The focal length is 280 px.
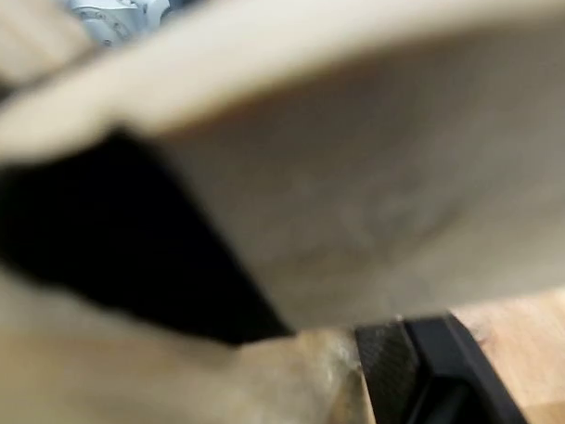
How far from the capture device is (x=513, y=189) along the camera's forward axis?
0.111 ft

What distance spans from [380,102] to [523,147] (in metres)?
0.017

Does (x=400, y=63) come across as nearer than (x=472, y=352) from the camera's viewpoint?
Yes

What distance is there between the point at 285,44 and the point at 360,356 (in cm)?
8.0

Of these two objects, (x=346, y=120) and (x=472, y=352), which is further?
(x=472, y=352)

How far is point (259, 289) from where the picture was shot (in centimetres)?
4.7

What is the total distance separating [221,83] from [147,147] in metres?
0.015

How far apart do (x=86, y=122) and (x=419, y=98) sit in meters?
0.056

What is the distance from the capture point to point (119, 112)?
0.049 m

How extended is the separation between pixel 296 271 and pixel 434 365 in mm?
38

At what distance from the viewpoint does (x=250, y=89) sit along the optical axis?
0.033 m

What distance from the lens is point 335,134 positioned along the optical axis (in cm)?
3.2

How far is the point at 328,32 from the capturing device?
45 millimetres

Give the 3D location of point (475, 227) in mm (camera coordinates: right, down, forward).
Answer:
(26, 2, 38)

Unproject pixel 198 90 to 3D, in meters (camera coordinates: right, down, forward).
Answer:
(-0.014, -0.020, 0.047)

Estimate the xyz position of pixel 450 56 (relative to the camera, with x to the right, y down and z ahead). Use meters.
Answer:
(0.016, -0.015, 0.028)

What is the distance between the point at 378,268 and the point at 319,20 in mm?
42

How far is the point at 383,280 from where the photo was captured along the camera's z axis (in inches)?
1.79

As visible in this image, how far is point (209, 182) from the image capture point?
0.120 feet

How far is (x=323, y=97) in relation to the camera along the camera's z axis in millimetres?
30
